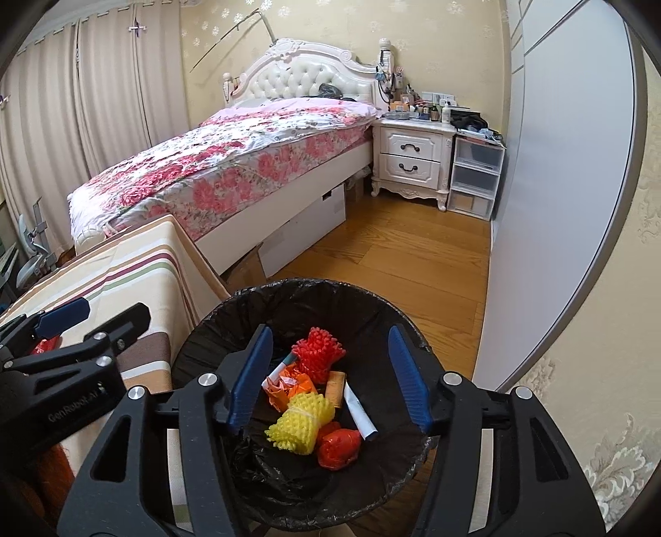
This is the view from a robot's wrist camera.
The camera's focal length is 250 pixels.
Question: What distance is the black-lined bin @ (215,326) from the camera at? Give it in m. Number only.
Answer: 0.276

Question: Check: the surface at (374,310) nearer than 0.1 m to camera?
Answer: no

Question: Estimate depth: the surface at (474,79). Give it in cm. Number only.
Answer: 122.0

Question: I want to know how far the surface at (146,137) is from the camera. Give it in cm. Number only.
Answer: 201.9

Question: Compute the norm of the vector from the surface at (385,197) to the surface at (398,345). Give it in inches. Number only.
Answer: 69.4

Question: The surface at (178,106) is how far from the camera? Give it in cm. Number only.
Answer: 220.8

